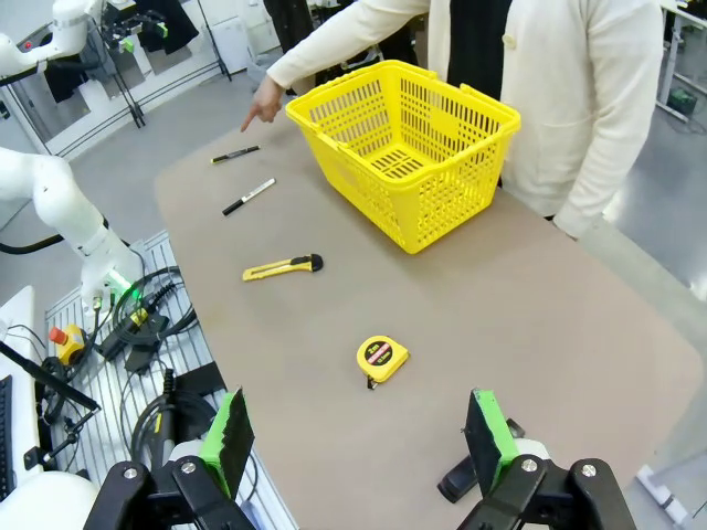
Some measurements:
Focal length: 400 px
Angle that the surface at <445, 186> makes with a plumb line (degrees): 10
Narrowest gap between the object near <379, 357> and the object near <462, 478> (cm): 14.7
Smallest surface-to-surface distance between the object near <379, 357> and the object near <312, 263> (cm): 17.3
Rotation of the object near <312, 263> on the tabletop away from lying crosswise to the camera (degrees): 1
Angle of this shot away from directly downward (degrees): 41
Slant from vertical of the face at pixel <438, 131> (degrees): 7
